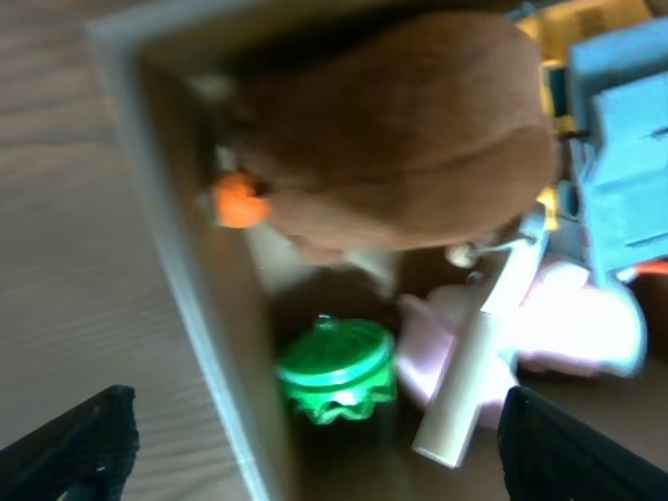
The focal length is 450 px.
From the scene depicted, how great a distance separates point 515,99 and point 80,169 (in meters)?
0.190

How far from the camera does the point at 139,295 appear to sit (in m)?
0.225

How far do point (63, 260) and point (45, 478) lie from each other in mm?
183

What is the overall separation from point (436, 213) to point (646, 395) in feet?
0.472

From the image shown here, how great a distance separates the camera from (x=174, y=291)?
226 millimetres

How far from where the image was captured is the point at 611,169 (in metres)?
0.153

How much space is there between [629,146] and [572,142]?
1.7 centimetres

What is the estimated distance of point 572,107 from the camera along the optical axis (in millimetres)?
148

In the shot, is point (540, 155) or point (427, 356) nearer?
point (540, 155)

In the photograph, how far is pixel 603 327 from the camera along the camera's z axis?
187 mm

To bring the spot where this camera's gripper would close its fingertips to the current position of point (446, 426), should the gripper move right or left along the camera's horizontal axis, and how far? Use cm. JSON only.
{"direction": "right", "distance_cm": 4.3}

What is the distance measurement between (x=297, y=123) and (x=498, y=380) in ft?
0.409

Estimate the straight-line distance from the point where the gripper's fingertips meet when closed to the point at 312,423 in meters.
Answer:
0.141

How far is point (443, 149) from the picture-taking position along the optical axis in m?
0.132

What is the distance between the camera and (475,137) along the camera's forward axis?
13.2 centimetres

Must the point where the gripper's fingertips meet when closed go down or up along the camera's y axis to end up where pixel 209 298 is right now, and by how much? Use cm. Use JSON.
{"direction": "up", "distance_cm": 2.0}

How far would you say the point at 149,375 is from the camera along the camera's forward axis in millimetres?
235

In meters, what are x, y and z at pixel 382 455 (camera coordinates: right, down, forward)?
(0.022, 0.094, 0.206)

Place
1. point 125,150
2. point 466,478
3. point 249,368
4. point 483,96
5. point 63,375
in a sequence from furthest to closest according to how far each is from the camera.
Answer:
point 63,375, point 125,150, point 466,478, point 249,368, point 483,96

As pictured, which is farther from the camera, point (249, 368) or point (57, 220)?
point (57, 220)

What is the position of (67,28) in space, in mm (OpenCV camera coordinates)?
(-120, -100, 196)

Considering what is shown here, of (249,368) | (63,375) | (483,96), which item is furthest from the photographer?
(63,375)

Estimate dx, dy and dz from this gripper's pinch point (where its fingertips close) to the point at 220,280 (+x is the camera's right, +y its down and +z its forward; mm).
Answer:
(-32, -24, 53)

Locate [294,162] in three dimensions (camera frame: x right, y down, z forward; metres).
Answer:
(-0.013, -0.028, 0.146)

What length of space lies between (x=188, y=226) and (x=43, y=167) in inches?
5.17

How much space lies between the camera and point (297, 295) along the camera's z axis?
22.8 centimetres

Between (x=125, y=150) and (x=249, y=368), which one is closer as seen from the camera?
(x=249, y=368)
